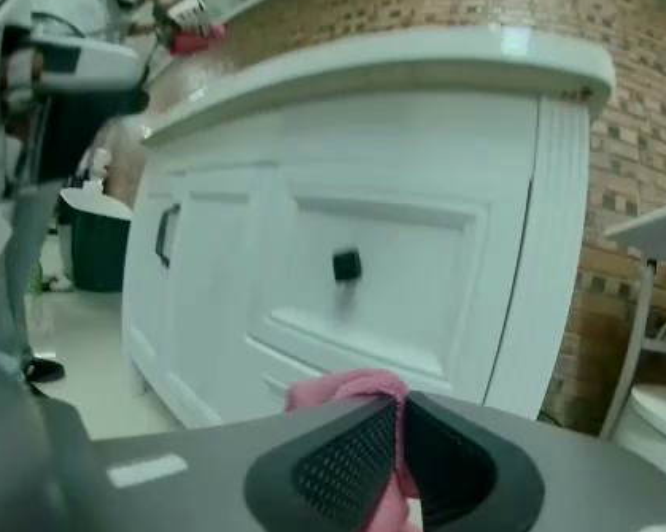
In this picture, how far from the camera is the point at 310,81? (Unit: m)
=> The camera is 0.257 m from the point at 310,81.
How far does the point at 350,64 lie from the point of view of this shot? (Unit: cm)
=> Approximately 21.5 cm.
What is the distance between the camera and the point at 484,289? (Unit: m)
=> 0.170 m or so.
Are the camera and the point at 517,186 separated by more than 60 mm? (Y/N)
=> Y.
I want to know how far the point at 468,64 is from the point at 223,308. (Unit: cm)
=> Straight line: 41.8 cm.
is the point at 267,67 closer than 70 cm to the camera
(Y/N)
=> Y.
